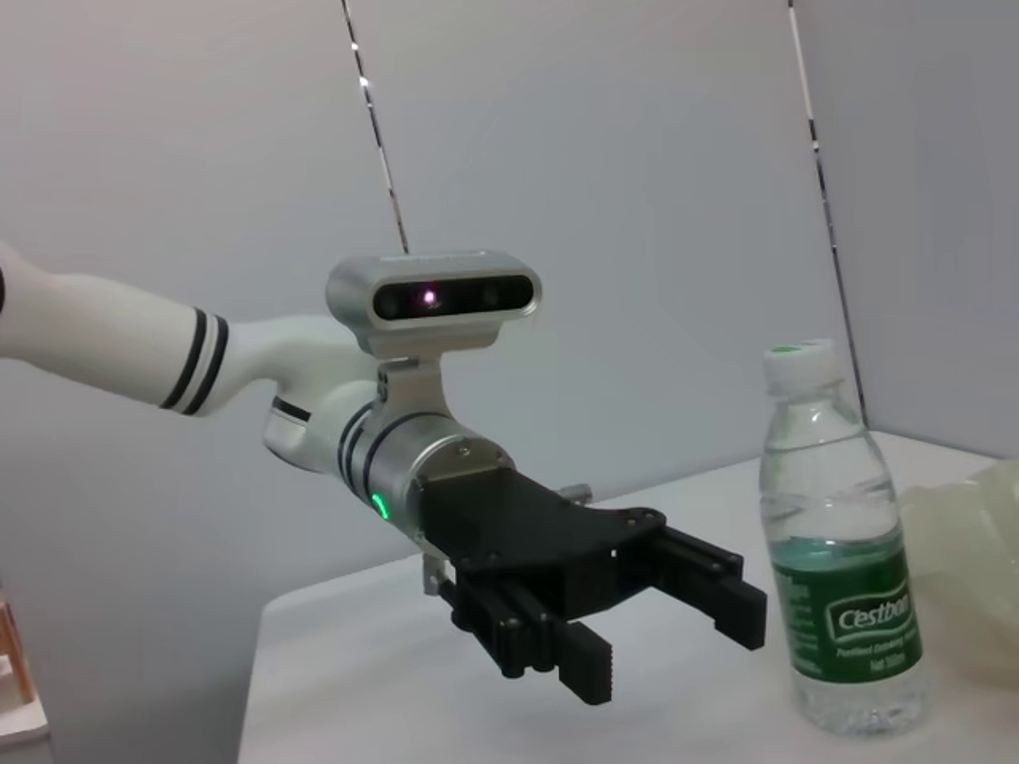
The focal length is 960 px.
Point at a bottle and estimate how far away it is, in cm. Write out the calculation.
Pixel: (830, 510)
Edges: (770, 552), (900, 529)
Size in the image = √((900 − 770)² + (552 − 529)²) = 132 px
Physical size ≈ 5.7 cm
Distance from the camera = focal length × physical size / size in the image = 960 × 5.7 / 132 = 41.5 cm
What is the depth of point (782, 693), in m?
0.49
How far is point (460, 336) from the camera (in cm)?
47.5
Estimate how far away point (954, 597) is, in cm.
43.3
